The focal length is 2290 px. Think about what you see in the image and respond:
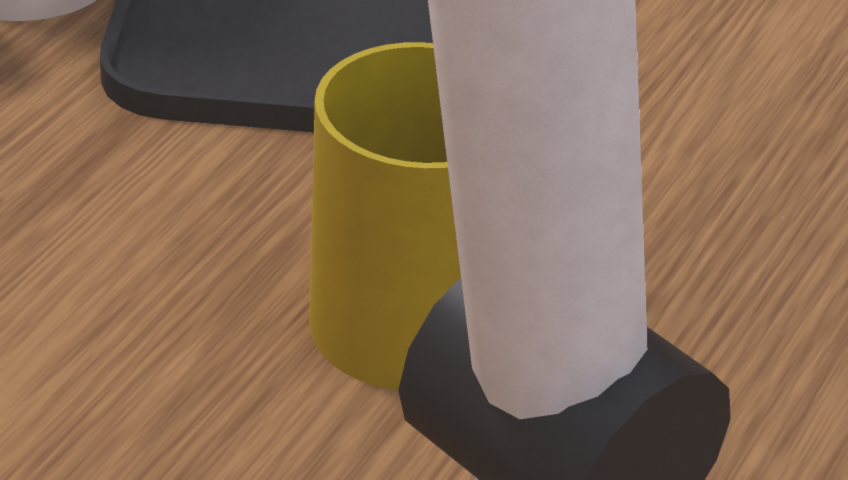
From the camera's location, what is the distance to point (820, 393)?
2.767 feet

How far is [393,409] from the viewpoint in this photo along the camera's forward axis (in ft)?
2.708

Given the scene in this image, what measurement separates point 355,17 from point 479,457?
44.4 centimetres

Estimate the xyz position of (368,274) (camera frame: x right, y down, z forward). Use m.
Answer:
(-0.020, 0.012, 0.804)

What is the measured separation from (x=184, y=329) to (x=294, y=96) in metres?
0.153

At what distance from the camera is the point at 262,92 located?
970 millimetres

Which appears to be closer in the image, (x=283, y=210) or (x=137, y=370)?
(x=137, y=370)

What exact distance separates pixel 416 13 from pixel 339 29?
0.037 m

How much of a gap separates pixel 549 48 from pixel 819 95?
0.518 m

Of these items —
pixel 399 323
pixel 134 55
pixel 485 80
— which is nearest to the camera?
pixel 485 80

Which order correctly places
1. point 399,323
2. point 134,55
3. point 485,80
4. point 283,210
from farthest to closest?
1. point 134,55
2. point 283,210
3. point 399,323
4. point 485,80

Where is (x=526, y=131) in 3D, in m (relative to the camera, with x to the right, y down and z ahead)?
(0.023, -0.024, 0.515)

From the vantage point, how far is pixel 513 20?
49.1 cm

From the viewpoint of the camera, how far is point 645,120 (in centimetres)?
97.3

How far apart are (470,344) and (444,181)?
0.186m

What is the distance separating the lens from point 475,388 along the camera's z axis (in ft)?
1.971

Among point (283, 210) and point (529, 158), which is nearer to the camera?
point (529, 158)

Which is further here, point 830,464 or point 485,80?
point 830,464

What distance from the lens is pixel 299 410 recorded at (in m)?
0.822

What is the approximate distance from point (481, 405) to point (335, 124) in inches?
9.70

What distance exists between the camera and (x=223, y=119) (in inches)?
37.55

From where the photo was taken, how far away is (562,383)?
1.894ft

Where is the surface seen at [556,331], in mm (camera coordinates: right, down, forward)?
(33, 23, 563)
